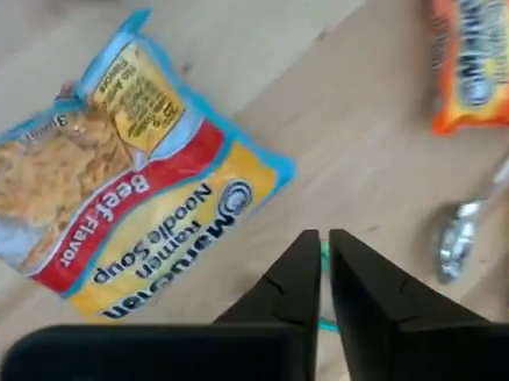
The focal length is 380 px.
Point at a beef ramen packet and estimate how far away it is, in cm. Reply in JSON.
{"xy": [98, 214], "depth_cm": 16.6}
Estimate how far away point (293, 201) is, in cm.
23.9
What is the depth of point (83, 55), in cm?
18.9
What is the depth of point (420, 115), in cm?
26.2
